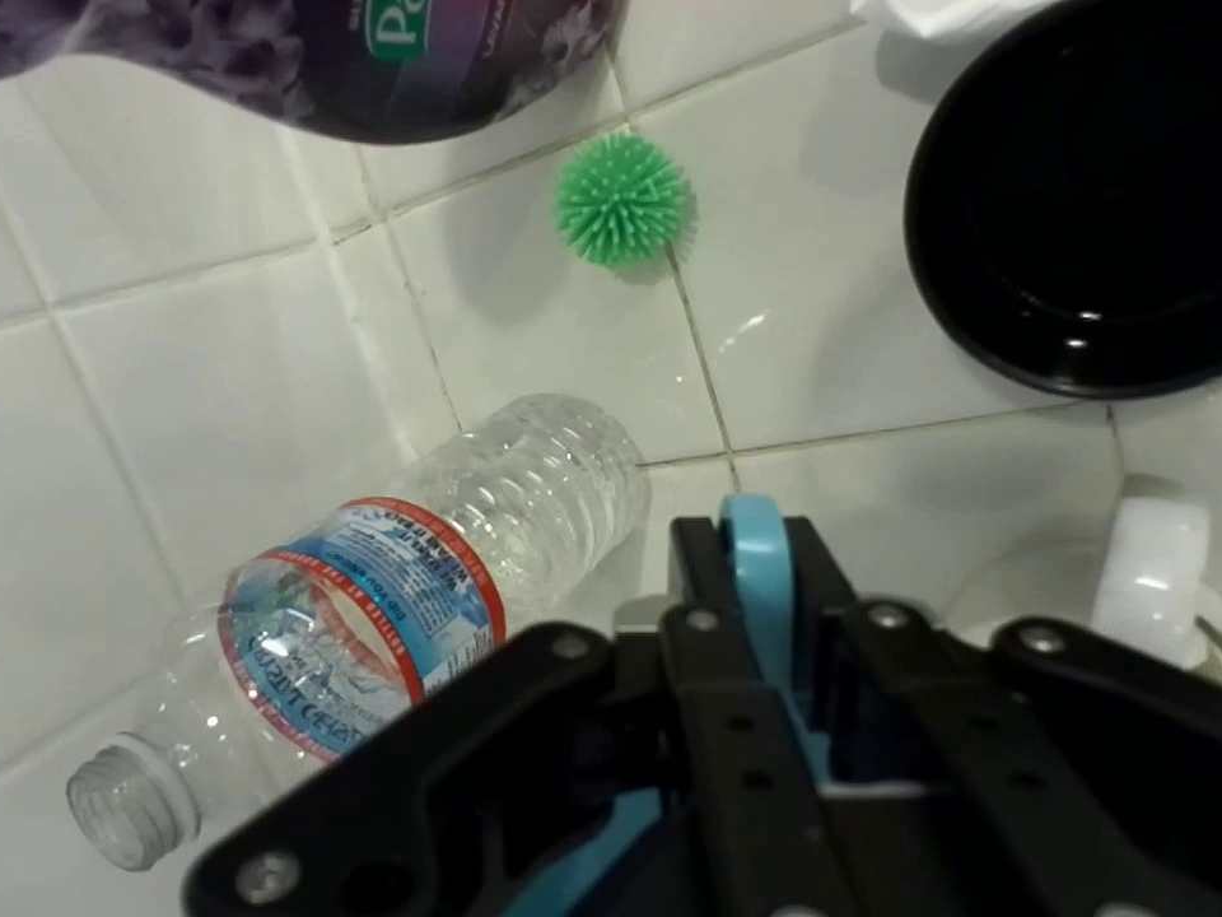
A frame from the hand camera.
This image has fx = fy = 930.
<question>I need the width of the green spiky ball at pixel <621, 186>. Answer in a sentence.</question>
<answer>It's about 37 millimeters across.</answer>
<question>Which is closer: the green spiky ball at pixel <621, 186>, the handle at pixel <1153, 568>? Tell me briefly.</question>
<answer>the handle</answer>
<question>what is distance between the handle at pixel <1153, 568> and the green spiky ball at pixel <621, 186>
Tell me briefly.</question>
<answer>Around 164 millimeters, point to point.</answer>
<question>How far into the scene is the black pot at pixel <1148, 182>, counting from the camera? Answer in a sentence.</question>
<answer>The black pot at pixel <1148, 182> sits about 214 millimeters away.</answer>
